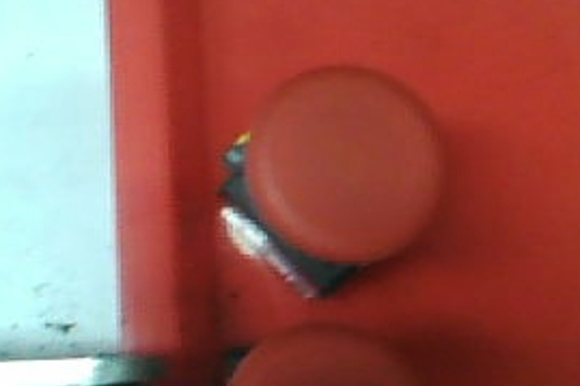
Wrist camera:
Prompt: Give your best guess for how wide the red button seen at [343, 154] is.
1. 58 millimeters
2. 36 millimeters
Response: 2

Prompt: What's the distance to the red button seen at [343, 154] from the camera position?
1. 111 millimeters
2. 349 millimeters
3. 196 millimeters
Response: 3

